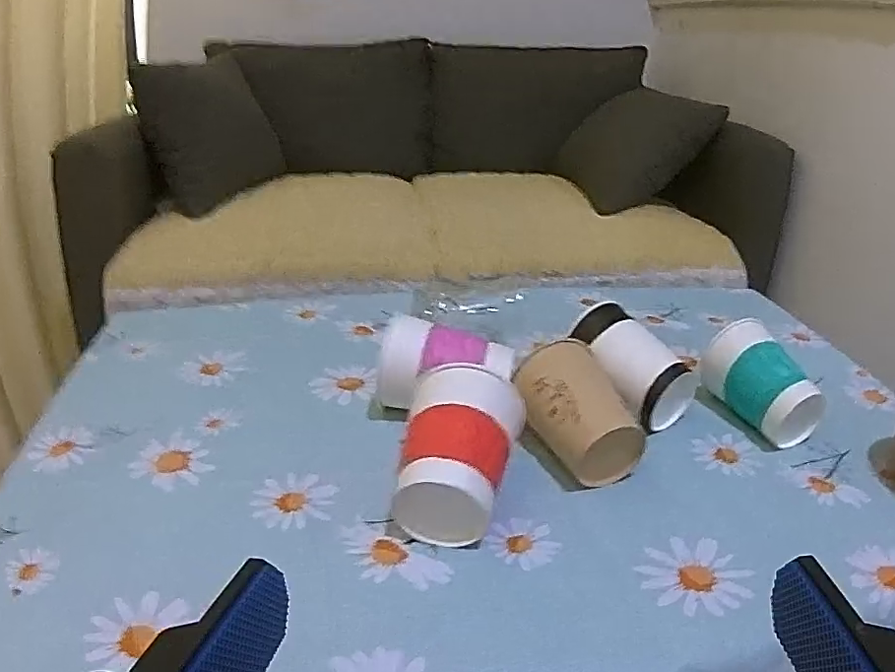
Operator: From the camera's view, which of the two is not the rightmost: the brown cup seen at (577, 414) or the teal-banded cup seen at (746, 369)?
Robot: the brown cup
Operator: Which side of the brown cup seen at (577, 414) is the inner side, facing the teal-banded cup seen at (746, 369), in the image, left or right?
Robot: right
